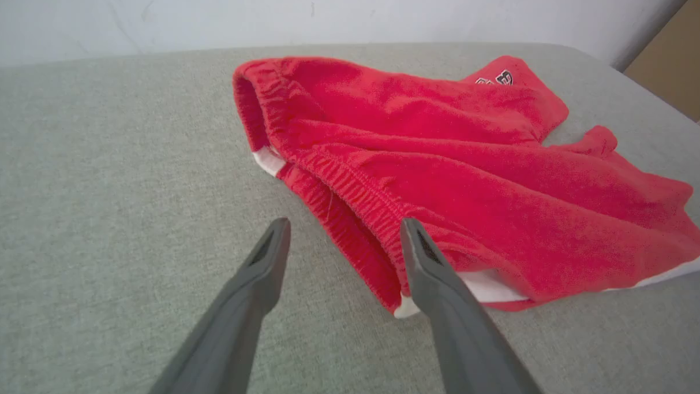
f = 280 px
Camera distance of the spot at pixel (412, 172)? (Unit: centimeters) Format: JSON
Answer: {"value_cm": 15.6}
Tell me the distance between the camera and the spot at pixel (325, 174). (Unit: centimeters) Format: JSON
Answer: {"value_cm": 13.6}
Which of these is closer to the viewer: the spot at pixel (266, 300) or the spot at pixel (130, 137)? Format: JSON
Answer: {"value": "spot at pixel (266, 300)"}
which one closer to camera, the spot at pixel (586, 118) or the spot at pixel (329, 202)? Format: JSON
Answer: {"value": "spot at pixel (329, 202)"}
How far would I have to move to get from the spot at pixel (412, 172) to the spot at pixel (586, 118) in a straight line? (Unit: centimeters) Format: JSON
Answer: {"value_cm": 28.3}
